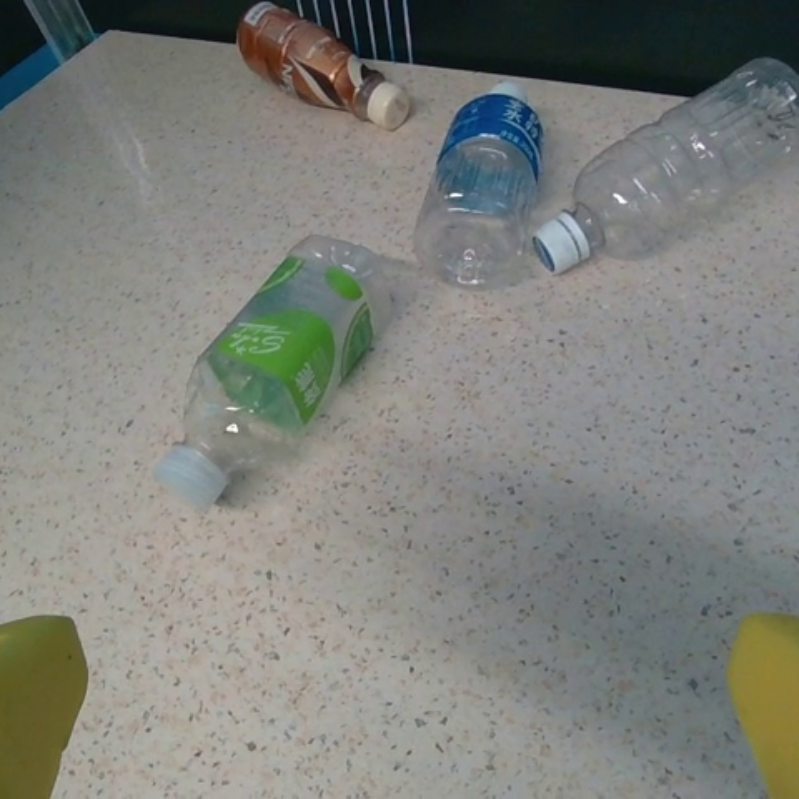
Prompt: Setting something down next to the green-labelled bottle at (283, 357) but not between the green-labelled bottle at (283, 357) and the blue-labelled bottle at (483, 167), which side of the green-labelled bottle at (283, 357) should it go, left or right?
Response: left

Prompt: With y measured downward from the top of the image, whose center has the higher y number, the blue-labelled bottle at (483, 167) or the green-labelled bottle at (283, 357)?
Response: the green-labelled bottle

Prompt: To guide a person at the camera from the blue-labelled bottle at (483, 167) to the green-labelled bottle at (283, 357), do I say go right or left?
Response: left

